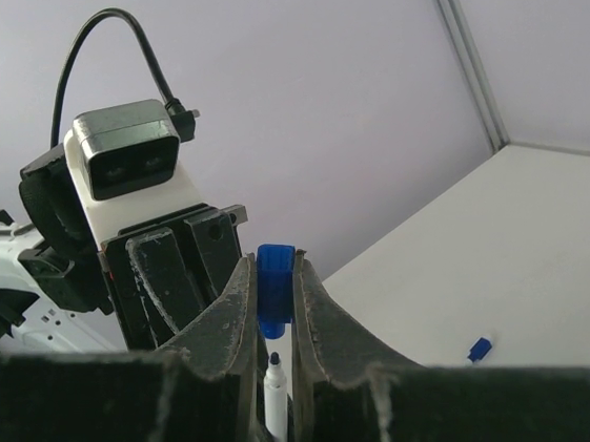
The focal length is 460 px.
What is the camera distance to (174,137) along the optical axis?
203 millimetres

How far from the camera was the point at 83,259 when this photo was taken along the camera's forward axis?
1.043 ft

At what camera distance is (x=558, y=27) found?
0.700 m

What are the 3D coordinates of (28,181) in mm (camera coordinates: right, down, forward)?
(-168, -25, 280)

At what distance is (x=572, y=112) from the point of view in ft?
2.542

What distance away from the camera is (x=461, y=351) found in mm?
576

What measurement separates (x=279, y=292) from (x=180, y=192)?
0.144 m

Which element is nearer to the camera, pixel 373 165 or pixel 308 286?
pixel 308 286

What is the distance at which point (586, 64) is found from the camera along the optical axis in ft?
2.293

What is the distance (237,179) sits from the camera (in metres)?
0.820

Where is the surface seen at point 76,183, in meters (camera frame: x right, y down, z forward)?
(-0.107, -0.018, 0.217)

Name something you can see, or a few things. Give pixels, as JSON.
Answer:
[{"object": "blue pen cap", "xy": [276, 275]}]

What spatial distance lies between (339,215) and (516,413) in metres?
0.878

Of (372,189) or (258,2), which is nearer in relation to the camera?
(258,2)

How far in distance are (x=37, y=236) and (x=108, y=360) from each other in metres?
0.417

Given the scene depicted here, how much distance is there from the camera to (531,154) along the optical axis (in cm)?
85.8

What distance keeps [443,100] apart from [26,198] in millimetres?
822

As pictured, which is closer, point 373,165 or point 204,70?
point 204,70
